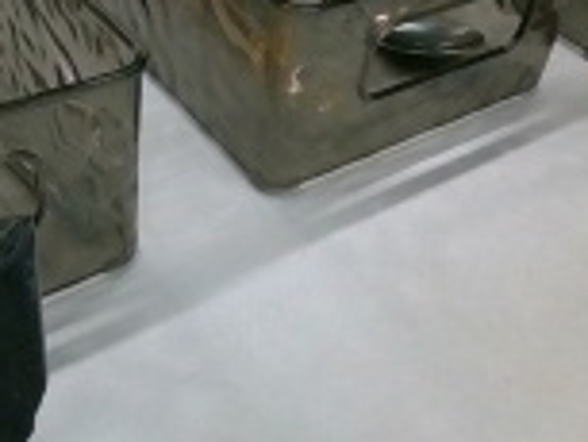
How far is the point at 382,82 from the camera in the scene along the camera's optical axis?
0.337 m

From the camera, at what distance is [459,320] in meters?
0.269

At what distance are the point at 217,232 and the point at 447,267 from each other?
0.079 metres

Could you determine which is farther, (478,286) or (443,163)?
(443,163)

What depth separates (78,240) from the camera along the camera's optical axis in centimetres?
24.5

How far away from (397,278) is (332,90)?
2.61 inches

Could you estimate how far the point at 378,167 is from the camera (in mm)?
318

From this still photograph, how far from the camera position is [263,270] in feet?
0.901

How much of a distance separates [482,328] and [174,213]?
11.0 centimetres

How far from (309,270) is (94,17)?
10.5 cm

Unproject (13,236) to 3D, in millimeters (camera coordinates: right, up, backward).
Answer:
(-32, -2, -94)

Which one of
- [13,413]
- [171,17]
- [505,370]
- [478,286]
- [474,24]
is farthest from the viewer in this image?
[474,24]

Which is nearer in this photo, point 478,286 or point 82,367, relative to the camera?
point 82,367

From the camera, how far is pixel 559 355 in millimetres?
263

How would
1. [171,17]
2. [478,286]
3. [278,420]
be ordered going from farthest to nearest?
[171,17], [478,286], [278,420]

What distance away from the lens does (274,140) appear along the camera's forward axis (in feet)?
0.930

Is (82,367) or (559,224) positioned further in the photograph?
(559,224)

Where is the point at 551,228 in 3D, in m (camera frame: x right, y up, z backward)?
(0.093, -0.003, -0.304)

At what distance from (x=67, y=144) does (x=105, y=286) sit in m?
0.060

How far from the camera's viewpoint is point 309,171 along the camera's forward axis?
0.989ft

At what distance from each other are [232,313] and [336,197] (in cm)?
6.6

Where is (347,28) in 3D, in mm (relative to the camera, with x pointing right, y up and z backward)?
(17, 61, -262)

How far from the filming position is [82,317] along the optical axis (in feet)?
0.828
